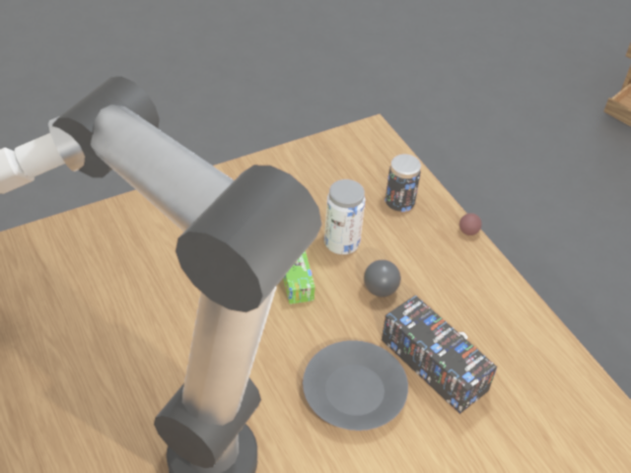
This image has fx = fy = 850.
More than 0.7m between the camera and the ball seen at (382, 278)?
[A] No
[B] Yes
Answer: B
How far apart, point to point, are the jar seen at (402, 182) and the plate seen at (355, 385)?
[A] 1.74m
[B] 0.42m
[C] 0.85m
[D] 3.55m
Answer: B
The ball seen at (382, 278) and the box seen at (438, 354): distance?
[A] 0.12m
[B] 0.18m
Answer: B
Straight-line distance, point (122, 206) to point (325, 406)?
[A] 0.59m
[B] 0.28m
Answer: A
